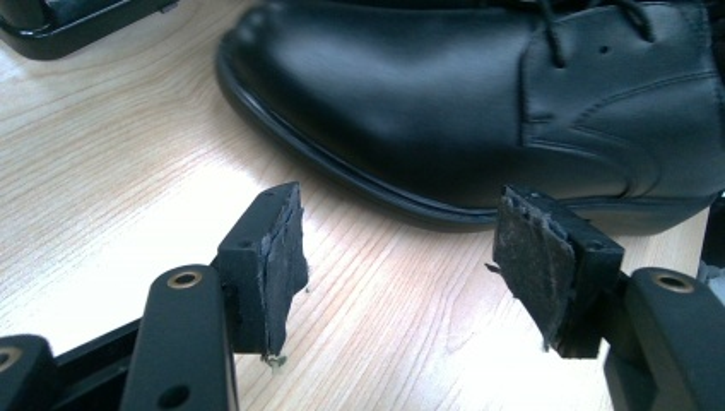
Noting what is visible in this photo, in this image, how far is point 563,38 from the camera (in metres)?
0.151

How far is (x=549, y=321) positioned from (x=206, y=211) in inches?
5.55

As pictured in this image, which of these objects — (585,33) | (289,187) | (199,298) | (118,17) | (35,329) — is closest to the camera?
(199,298)

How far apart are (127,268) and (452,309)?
0.480 ft

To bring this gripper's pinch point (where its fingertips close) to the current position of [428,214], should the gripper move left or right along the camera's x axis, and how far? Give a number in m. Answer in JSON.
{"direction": "right", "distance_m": 0.020}

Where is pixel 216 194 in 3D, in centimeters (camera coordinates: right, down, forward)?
(-6.7, -0.5, 17.0)

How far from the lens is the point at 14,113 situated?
0.508ft

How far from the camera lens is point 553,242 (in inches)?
3.14

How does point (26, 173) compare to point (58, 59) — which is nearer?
point (26, 173)

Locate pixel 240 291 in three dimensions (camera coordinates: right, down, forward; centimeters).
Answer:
(-2.4, 1.7, 7.3)

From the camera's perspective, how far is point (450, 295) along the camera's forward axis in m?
0.189

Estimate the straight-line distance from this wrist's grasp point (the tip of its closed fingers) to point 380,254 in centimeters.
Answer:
7.3

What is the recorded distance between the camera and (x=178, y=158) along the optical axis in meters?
0.170

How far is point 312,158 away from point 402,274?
72 mm

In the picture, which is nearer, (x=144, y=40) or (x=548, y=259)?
(x=548, y=259)

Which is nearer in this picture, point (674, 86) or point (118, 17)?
point (674, 86)

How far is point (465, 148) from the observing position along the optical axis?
0.158 meters

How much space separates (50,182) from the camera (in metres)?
0.150

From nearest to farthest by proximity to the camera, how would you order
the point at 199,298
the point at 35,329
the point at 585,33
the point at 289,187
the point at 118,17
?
the point at 199,298 → the point at 289,187 → the point at 35,329 → the point at 585,33 → the point at 118,17

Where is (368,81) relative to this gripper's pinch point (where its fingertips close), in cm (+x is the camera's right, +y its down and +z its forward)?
(-0.7, -5.8, 3.8)

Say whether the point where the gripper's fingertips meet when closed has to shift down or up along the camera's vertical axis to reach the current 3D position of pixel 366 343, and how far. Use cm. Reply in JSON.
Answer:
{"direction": "down", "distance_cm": 5.4}

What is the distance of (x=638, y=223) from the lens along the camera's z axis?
19.8 centimetres

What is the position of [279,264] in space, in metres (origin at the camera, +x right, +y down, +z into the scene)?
(-0.019, 0.013, 0.084)

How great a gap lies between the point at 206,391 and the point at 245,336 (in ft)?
0.093

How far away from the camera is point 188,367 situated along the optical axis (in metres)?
0.051

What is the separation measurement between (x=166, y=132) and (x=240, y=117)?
0.115 feet
